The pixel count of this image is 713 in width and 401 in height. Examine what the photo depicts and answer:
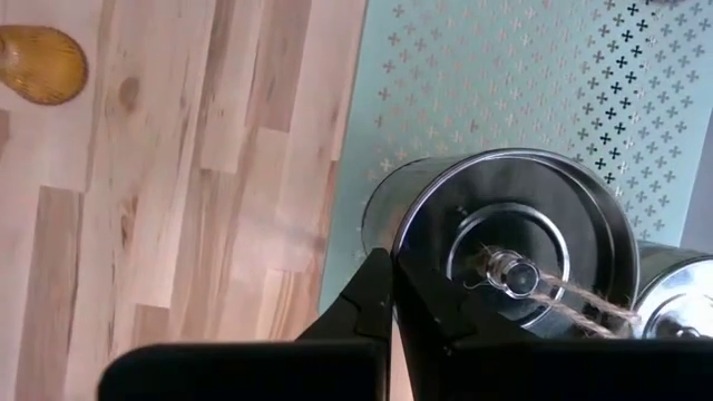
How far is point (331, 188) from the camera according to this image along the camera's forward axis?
1.211 ft

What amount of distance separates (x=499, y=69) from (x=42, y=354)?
1.600ft

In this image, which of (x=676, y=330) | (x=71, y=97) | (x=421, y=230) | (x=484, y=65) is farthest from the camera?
(x=71, y=97)

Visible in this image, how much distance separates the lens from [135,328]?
14.34 inches

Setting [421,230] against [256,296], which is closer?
[421,230]

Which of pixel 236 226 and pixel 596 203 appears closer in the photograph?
pixel 596 203

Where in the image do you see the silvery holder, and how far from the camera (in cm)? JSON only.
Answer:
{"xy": [407, 238], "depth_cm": 11.3}

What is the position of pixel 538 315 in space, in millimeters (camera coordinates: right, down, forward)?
(60, 39, 122)

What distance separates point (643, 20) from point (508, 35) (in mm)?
90

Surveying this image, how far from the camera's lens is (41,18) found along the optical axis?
32.7 cm

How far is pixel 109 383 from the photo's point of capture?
3.5 centimetres

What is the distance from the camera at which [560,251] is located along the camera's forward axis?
4.83 inches

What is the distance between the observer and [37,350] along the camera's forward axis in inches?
14.05

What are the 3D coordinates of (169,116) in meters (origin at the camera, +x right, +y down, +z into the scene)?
(-0.187, -0.082, 0.347)

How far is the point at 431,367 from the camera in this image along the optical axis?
2.71 inches

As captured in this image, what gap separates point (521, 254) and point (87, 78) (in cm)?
40.2

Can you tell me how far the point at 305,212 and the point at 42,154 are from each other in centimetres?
25.4

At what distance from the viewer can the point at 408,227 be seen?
0.106 meters
